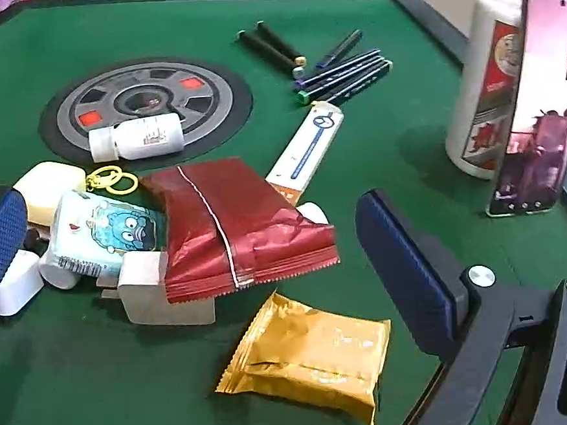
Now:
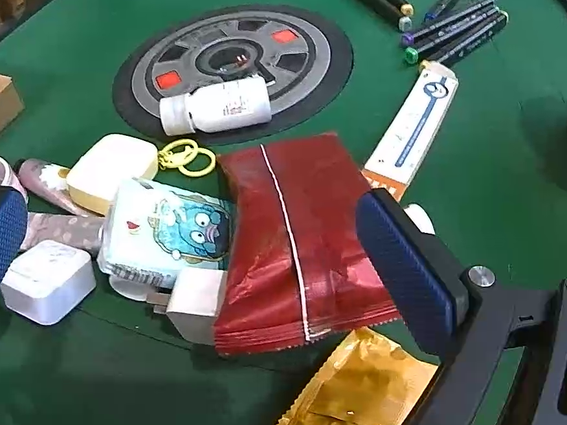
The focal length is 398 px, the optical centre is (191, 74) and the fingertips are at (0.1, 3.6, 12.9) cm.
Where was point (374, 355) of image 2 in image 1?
[292, 315]
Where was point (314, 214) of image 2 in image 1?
[230, 208]
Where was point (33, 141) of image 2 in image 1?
out of view
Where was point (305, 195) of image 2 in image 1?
[220, 197]
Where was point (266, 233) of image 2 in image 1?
[193, 218]
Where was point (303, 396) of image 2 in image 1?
[239, 354]
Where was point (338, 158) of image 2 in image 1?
[246, 172]
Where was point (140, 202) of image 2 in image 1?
[79, 209]
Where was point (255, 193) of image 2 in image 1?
[180, 194]
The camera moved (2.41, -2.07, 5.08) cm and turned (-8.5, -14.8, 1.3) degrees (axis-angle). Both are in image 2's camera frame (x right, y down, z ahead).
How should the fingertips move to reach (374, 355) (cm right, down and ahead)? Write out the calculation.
In image 1: (292, 315)
Lens distortion: too large to triangulate
Estimated depth ≈ 12.6 cm
Right of the camera ≈ 7.9 cm
Down from the camera ≈ 12.1 cm
Offset = (right, down, depth) − fingertips = (7.9, 12.1, 12.6) − (0.1, 3.6, 12.9) = (7.8, 8.5, -0.3) cm
Would closing now pinch that exact spot? no
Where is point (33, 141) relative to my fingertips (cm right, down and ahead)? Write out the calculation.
In image 1: out of view, so can't triangulate
Estimated depth ≈ 34.7 cm
Right of the camera ≈ -14.7 cm
Down from the camera ≈ 6.3 cm
Offset = (right, down, depth) − fingertips = (-14.7, 6.3, 34.7) − (0.1, 3.6, 12.9) = (-14.8, 2.7, 21.8) cm
Would closing now pinch that exact spot? no
